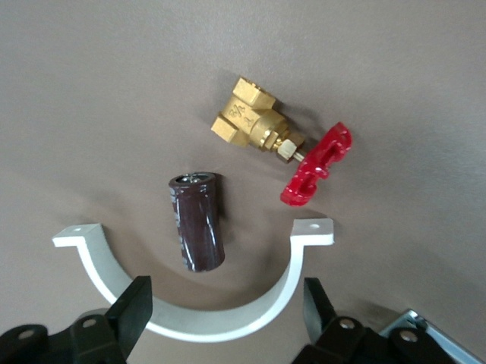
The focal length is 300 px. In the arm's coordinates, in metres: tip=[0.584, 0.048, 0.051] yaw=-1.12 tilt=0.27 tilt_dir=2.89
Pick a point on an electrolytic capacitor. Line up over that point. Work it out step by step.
Electrolytic capacitor: pixel (196, 220)
Going straight down, the gripper lands at: (244, 248)
Error right in the picture ≈ -0.025 m
Error up in the picture ≈ 0.033 m
Picture right, in the arm's axes = (cos(yaw), sin(yaw)) = (cos(-1.12), sin(-1.12)) = (0.436, -0.900)
Picture up, in the arm's axes = (-sin(yaw), cos(yaw)) = (0.900, 0.436)
Move = error right · picture right + error up · picture up = -0.025 · (0.436, -0.900) + 0.033 · (0.900, 0.436) = (0.019, 0.037) m
New position = tip + move = (0.584, 0.048) + (0.019, 0.037) = (0.603, 0.085) m
Distance to move = √(0.019² + 0.037²) = 0.042 m
Lined up to begin with (within 0.02 m)? 0.042 ≥ 0.02, so no
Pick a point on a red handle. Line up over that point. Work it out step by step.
Red handle: pixel (309, 174)
Going straight down, the gripper lands at: (244, 248)
Error right in the picture ≈ 0.043 m
Error up in the picture ≈ 0.070 m
Picture right, in the arm's axes = (cos(yaw), sin(yaw)) = (cos(-1.12), sin(-1.12)) = (0.436, -0.900)
Picture up, in the arm's axes = (-sin(yaw), cos(yaw)) = (0.900, 0.436)
Move = error right · picture right + error up · picture up = 0.043 · (0.436, -0.900) + 0.070 · (0.900, 0.436) = (0.082, -0.008) m
New position = tip + move = (0.584, 0.048) + (0.082, -0.008) = (0.666, 0.040) m
Distance to move = √(0.082² + (-0.008)²) = 0.082 m
Lined up to begin with (within 0.02 m)? 0.082 ≥ 0.02, so no
